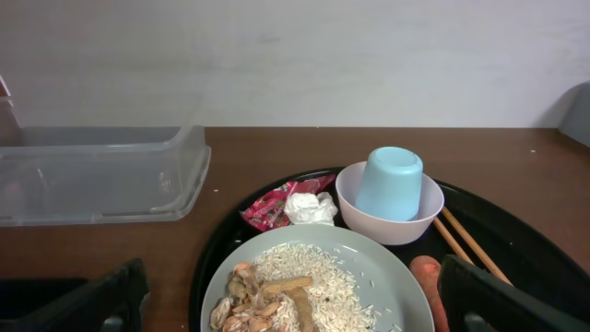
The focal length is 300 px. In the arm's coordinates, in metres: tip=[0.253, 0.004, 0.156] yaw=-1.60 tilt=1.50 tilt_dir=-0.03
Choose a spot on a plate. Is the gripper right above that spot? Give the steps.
Plate: at (230, 267)
Where the gripper would land: below the picture
Error right in the picture ≈ -0.060 m
Error up in the picture ≈ 0.133 m
Picture right, in the arm's axes = (cos(yaw), sin(yaw)) = (cos(-1.60), sin(-1.60)) = (-0.029, -1.000)
Picture up, in the arm's axes = (-sin(yaw), cos(yaw)) = (1.000, -0.029)
Move = error right · picture right + error up · picture up = -0.060 · (-0.029, -1.000) + 0.133 · (1.000, -0.029) = (0.135, 0.056) m
Goal = tip + move = (0.253, 0.004) + (0.135, 0.056) = (0.388, 0.060) m
Length of the move = √(0.135² + 0.056²) = 0.146 m
Lined up (within 0.02 m)? 0.146 ≥ 0.02, so no
